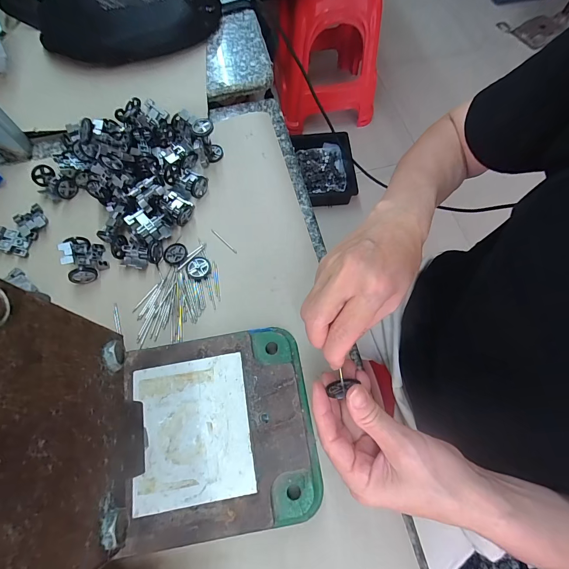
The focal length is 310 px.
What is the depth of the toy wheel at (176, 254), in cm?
36.6
